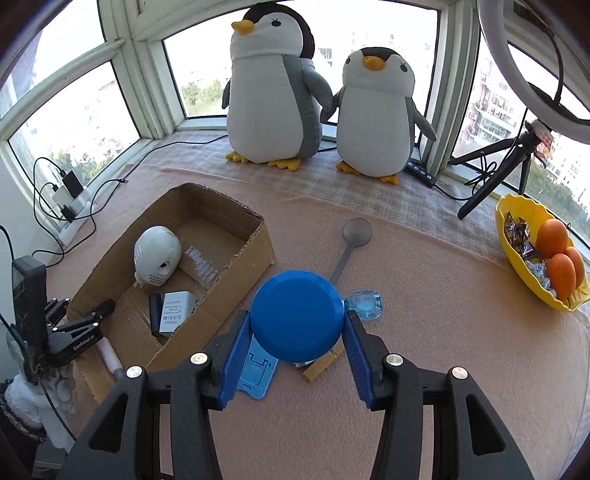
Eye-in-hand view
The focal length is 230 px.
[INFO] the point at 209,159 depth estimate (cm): 42
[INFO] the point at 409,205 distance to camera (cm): 31
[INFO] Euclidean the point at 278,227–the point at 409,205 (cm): 20
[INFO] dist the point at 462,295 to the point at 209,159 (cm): 50
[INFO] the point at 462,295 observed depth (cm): 22
